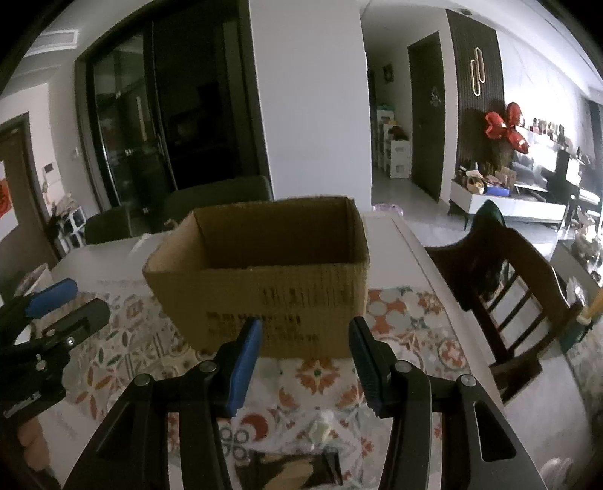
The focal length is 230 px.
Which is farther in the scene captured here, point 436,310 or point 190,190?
point 190,190

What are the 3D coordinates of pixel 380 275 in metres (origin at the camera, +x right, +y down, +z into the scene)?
(0.130, 0.028, 0.392)

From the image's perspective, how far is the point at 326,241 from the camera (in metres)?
0.330

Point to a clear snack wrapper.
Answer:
(320,434)

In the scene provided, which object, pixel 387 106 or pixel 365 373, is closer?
pixel 365 373

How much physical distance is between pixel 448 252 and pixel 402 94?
3.496m

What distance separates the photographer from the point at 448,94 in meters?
1.582

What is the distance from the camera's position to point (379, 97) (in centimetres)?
328.5

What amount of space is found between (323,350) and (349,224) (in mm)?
161

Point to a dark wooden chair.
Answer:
(520, 294)

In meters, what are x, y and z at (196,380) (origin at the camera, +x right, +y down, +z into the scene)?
(-0.036, 0.041, 0.064)

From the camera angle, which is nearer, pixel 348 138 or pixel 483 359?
pixel 483 359

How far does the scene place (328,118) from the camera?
1.094m

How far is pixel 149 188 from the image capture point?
4.732 feet

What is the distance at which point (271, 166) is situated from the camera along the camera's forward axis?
1.261 meters

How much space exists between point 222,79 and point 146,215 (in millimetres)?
1213

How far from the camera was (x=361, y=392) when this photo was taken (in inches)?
8.97

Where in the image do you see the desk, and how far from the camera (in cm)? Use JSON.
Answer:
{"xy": [406, 256], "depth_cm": 42.7}

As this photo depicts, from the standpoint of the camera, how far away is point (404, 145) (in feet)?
9.358

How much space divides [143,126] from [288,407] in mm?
1843
